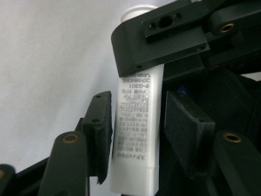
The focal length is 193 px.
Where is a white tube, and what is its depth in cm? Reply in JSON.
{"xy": [135, 133], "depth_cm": 8.9}
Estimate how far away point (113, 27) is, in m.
0.19
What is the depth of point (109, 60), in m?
0.18
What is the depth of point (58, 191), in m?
0.05
